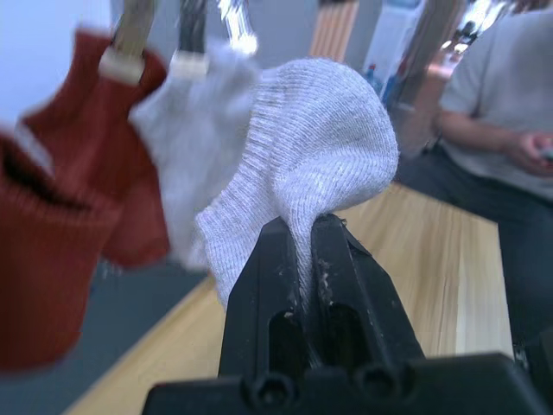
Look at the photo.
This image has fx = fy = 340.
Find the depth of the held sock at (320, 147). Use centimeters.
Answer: Roughly 10.2 cm
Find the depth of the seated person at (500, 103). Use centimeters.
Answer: Roughly 84.5 cm
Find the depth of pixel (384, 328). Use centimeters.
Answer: Roughly 5.9 cm
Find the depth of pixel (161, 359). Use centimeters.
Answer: Roughly 23.8 cm
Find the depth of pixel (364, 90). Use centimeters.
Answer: Roughly 10.3 cm
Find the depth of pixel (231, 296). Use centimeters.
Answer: Roughly 6.8 cm
